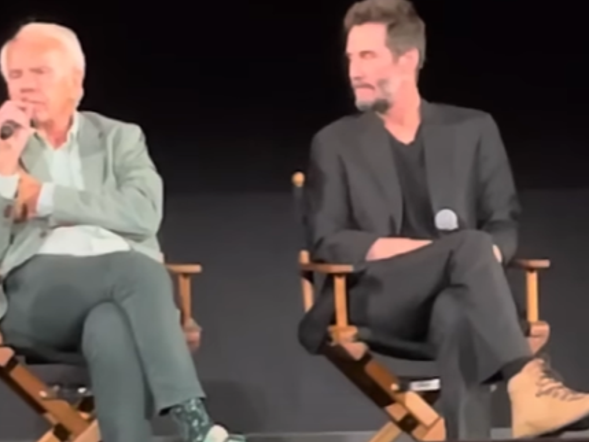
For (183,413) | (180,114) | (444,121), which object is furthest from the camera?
(180,114)

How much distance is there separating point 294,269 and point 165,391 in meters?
2.90

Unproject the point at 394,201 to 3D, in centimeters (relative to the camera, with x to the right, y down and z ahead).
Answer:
(22, -4, 692)

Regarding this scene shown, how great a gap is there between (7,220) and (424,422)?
0.96 m

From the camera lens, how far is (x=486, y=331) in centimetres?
624

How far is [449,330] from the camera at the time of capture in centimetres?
634

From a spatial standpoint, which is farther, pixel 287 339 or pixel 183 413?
pixel 287 339

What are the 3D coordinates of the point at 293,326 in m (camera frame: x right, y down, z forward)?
(0.00, 0.30, 8.93)

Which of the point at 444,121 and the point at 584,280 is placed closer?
the point at 444,121

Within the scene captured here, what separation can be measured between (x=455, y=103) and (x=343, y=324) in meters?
2.54

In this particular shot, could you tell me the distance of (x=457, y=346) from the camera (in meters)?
6.32

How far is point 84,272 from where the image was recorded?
631cm

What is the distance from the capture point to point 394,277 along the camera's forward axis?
650 centimetres

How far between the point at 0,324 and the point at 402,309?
2.75 feet

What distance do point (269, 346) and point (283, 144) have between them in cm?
58

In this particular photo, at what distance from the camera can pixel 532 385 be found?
20.0 feet

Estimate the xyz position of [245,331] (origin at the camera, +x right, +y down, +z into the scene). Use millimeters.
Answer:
(-141, 315, 8882)

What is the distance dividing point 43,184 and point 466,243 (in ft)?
2.87

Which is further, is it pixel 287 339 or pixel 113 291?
pixel 287 339

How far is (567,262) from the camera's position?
9.06 metres

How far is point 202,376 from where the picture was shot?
349 inches

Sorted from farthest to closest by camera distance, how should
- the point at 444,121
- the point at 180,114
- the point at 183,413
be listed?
the point at 180,114, the point at 444,121, the point at 183,413

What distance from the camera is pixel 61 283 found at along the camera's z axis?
20.7 feet
